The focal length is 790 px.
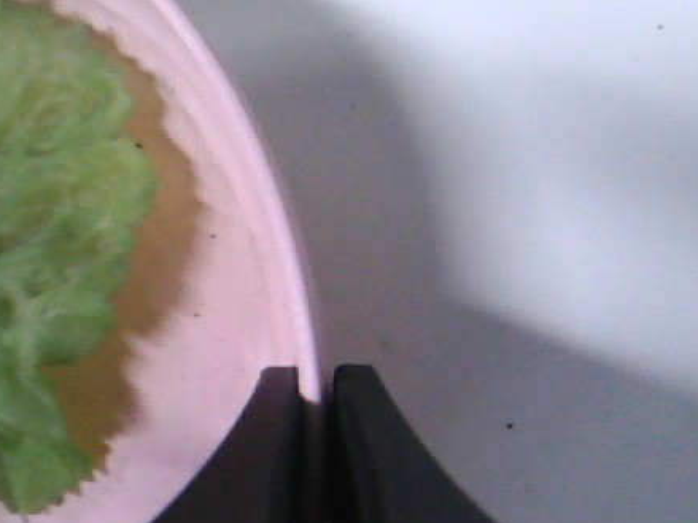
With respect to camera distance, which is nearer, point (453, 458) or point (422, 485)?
point (422, 485)

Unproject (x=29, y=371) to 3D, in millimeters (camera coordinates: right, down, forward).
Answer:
(-60, 20, 146)

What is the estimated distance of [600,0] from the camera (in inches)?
7.11

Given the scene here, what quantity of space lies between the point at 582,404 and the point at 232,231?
0.083m

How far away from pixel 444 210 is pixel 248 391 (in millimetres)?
67

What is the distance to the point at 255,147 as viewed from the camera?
5.19 inches

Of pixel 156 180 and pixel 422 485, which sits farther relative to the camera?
pixel 156 180

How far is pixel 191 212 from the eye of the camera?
0.147 meters

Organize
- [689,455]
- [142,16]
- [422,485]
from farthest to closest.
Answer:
1. [689,455]
2. [142,16]
3. [422,485]

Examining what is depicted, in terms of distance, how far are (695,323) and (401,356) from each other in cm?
6.2

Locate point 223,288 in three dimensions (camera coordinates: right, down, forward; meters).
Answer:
(-0.023, 0.005, 0.146)

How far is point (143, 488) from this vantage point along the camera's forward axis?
0.499ft

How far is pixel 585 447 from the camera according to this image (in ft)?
0.551

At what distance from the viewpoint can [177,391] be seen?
0.494ft

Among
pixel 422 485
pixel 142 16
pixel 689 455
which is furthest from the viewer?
pixel 689 455

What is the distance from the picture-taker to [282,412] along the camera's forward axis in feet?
0.327

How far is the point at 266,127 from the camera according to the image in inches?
7.85

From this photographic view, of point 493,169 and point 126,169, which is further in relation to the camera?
point 493,169

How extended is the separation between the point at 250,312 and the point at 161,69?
48 millimetres

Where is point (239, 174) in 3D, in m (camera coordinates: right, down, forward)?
(-0.020, -0.016, 0.141)

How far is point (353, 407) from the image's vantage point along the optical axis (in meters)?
0.102

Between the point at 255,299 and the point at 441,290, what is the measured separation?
53 mm
